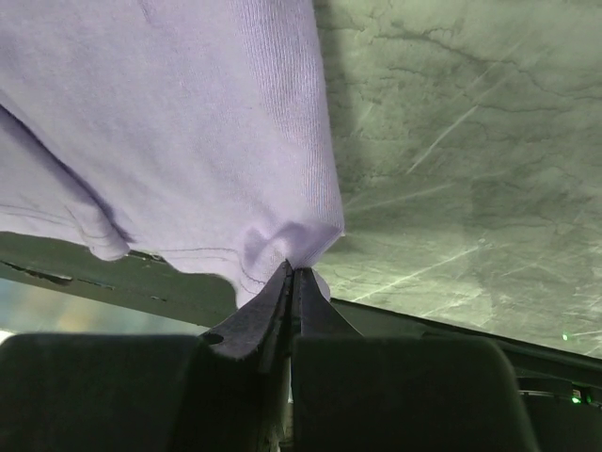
### What depth would a depth sensor at the camera report for the spot at 551,384? (Unit: m)
0.230 m

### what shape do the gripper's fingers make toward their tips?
they taper to a narrow point.

### The lavender t-shirt at 169,121 — depth? (Unit: m)
0.121 m

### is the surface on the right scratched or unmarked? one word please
scratched

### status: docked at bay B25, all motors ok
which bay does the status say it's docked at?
bay B25

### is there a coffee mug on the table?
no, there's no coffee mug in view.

